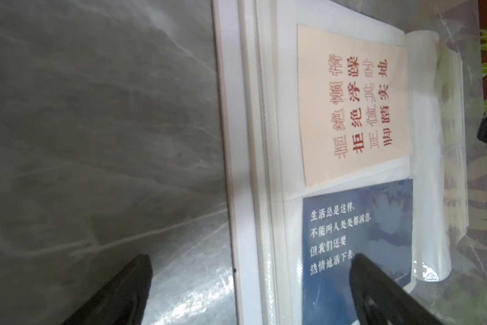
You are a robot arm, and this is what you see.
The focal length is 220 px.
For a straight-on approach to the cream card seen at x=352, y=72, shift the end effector 0.08 m right and 0.06 m up.
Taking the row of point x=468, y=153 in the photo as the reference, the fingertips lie below it.
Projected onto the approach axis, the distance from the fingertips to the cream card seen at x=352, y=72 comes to 0.10 m.
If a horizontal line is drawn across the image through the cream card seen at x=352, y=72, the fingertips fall below it.
